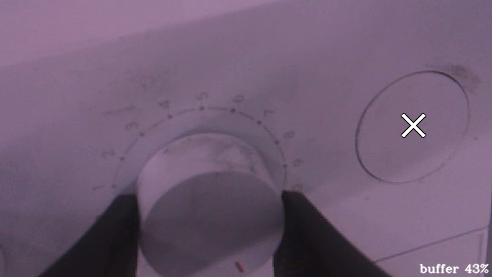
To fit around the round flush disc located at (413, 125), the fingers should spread 1.4 inches.
